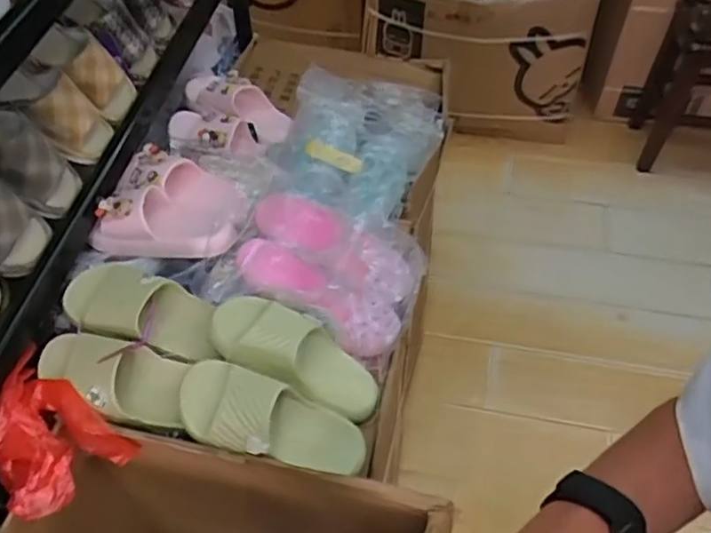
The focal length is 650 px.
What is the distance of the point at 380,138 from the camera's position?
1.064m

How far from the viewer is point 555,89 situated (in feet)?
6.948

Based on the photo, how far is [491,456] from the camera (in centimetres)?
164.4

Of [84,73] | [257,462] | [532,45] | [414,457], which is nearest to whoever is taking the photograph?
[257,462]

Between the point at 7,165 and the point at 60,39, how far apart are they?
257mm

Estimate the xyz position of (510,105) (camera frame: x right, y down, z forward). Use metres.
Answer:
(0.513, -0.535, 2.193)

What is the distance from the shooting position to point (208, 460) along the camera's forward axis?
0.766 meters

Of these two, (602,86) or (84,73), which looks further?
(602,86)

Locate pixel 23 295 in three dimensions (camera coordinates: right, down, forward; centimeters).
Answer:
(-42.2, 3.7, 81.6)

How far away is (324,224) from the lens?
3.053 feet

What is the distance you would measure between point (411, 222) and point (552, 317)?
95.9 centimetres

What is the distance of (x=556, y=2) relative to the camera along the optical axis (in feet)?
6.027

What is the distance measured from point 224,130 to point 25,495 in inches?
26.31

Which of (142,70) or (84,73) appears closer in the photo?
(84,73)

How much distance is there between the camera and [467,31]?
1.895m

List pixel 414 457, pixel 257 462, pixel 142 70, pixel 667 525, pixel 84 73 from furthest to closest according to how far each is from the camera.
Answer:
pixel 414 457
pixel 142 70
pixel 84 73
pixel 257 462
pixel 667 525

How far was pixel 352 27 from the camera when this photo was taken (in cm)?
234.2

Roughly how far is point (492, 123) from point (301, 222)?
152.4cm

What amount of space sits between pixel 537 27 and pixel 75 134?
1424 millimetres

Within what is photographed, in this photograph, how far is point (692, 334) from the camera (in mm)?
1820

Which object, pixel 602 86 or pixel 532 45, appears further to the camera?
pixel 602 86

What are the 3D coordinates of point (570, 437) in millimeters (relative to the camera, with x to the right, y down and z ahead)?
(535, 427, 1657)

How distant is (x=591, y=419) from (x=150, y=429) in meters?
1.243
